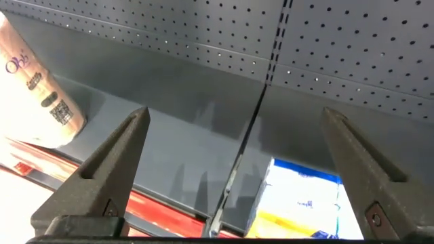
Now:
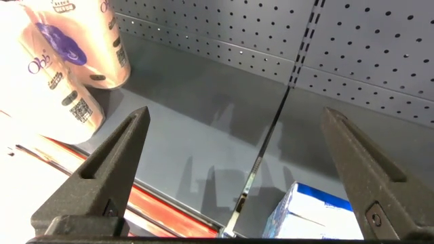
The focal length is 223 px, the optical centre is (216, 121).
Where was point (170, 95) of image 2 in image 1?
[152, 96]
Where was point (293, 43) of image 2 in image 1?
[267, 42]
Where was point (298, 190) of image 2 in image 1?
[275, 164]
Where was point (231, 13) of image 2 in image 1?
[208, 16]
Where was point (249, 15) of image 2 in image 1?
[224, 17]
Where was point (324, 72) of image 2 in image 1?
[298, 68]
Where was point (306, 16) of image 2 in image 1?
[277, 17]
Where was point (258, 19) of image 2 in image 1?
[233, 21]
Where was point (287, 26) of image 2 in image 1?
[260, 27]
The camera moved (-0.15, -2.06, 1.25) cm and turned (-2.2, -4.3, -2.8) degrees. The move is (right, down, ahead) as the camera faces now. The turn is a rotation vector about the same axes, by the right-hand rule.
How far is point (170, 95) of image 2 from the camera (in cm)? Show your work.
Match in image 1: (152, 96)
Lens distortion: small
With the camera's turn undone = (152, 96) rotated by (2.2, 4.3, 2.8) degrees = (171, 85)
Shift in y = 85 - 95 = -10 px
Pixels from centre = 85 - 121 = -36 px
Depth = (focal length * move down - pixels from centre * move ahead) / shift = (223 * (-2.06) - (-36) * 1.25) / (-10) = (-459.38 - (-45)) / (-10) = -414.38 / (-10) = 41.4 cm
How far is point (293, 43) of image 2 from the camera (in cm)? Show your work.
Match in image 1: (267, 42)
Lens distortion: small
With the camera's turn undone = (267, 42) rotated by (2.2, 4.3, 2.8) degrees = (290, 34)
Shift in y = 34 - 43 = -9 px, too small to triangulate
Depth ≈ 38.3 cm
